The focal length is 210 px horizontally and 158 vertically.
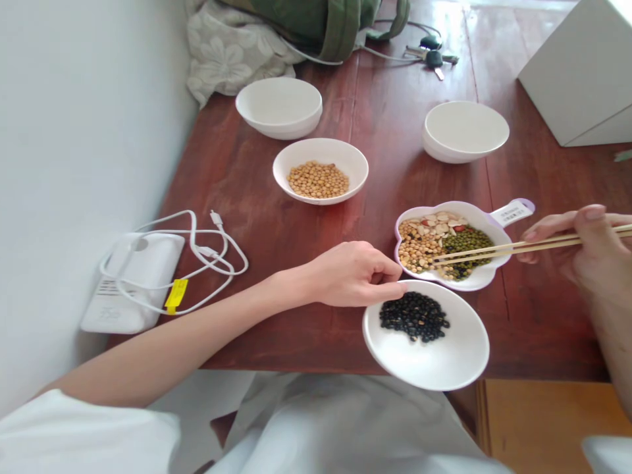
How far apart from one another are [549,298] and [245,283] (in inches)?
15.85

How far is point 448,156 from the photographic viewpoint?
25.5 centimetres

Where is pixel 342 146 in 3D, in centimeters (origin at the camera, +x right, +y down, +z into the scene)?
(3.6, -15.9, 27.1)

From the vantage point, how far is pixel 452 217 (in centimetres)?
25.5

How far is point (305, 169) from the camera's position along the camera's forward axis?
0.30 m

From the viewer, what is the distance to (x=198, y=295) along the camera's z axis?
0.30 m

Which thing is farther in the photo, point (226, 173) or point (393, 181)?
point (226, 173)

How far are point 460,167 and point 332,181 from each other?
0.682ft

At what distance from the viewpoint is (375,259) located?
205mm

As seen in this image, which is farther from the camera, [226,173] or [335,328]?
[226,173]

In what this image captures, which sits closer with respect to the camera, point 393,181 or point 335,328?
point 335,328

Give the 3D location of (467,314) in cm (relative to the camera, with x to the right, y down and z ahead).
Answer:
(15.9, 11.0, 19.7)

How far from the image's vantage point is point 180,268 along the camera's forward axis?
0.31 m

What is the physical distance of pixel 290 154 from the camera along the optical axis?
0.28 meters

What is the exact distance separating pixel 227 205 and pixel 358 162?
0.20 metres

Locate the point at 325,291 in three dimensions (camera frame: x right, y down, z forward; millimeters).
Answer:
(10, 72, 213)

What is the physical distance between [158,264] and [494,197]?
0.47 m

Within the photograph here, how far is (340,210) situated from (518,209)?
0.770 ft

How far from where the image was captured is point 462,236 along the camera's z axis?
0.800 ft

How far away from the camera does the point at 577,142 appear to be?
25.8cm

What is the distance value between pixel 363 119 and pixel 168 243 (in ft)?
1.26
